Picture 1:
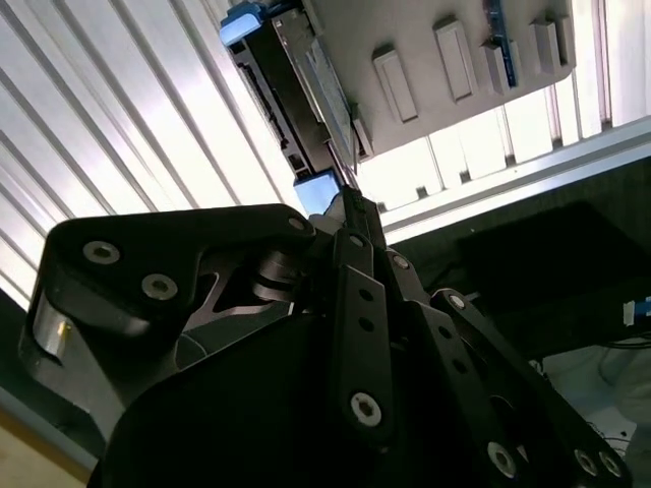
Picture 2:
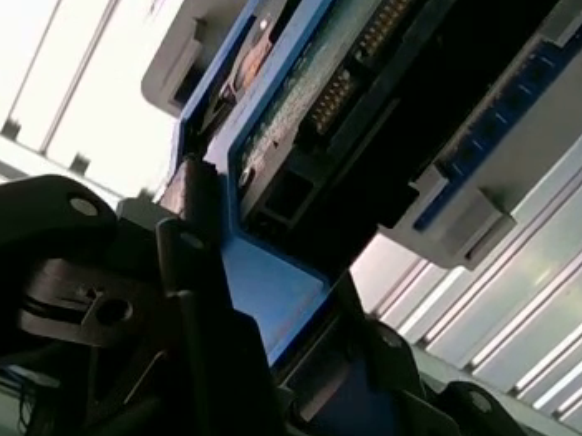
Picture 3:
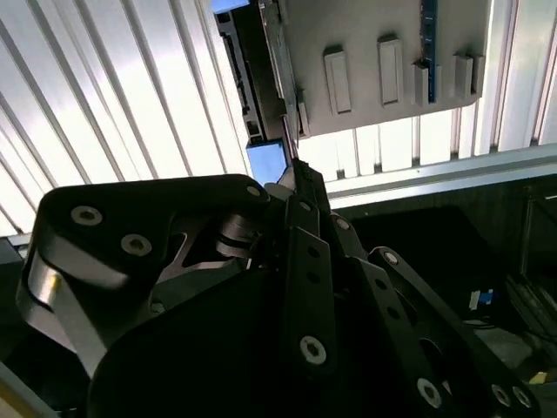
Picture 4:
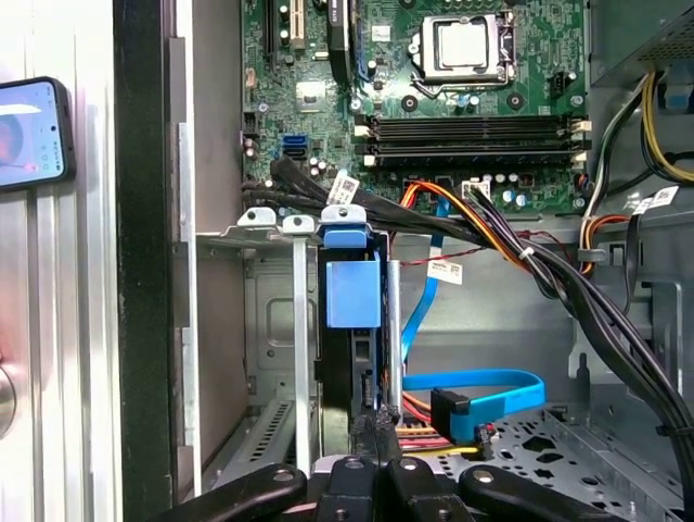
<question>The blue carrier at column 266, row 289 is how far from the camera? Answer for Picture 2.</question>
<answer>13.6 centimeters</answer>
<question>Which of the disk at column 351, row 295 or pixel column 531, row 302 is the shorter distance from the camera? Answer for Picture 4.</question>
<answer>the disk at column 351, row 295</answer>
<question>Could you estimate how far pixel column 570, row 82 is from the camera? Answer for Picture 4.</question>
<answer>29.5 centimeters</answer>
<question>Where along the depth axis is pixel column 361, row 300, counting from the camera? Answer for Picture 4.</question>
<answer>16.8 centimeters</answer>
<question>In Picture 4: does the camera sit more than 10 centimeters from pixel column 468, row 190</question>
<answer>yes</answer>
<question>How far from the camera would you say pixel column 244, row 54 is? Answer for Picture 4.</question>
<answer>30.8 centimeters</answer>
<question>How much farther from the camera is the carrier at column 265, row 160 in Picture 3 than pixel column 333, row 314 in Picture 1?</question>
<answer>10.6 centimeters</answer>
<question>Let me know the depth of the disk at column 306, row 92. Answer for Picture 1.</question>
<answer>17.5 centimeters</answer>
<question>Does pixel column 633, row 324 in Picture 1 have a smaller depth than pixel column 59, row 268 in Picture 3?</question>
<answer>no</answer>
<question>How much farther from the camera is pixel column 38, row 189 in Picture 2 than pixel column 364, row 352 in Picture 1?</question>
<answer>2.9 centimeters</answer>
